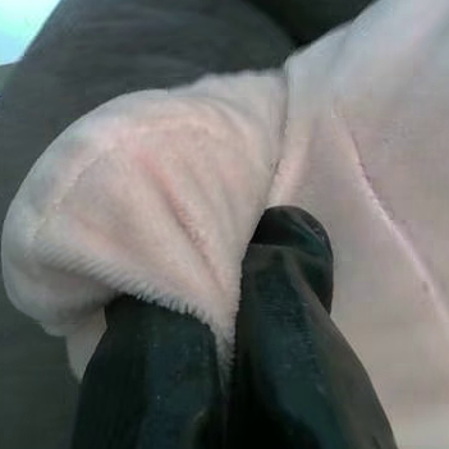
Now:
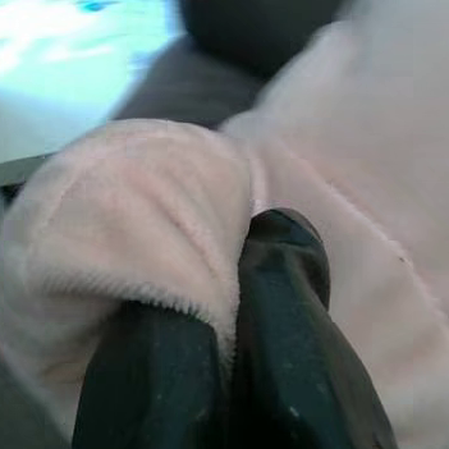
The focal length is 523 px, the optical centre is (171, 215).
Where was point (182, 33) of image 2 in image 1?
out of view
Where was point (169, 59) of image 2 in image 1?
out of view
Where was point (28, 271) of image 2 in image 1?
moved
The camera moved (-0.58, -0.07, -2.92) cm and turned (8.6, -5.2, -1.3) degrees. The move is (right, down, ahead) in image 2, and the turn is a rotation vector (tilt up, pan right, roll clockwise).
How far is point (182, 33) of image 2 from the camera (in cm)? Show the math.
In image 1: out of view, so can't triangulate
Estimated depth ≈ 56.0 cm
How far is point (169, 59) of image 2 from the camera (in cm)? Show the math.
In image 1: out of view, so can't triangulate
Estimated depth ≈ 56.2 cm
